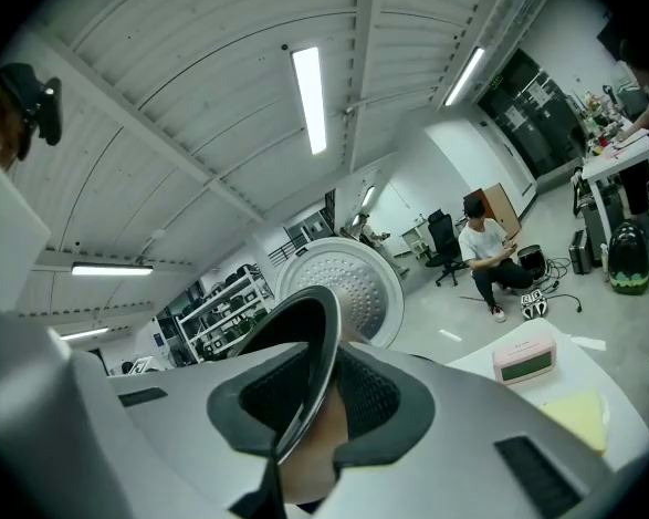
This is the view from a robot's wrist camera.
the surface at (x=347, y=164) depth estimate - 3.00 m
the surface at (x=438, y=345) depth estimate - 1.36 m
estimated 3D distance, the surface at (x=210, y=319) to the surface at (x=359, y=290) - 3.62 m
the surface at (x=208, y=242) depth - 2.89 m
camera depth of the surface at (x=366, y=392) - 0.07 m
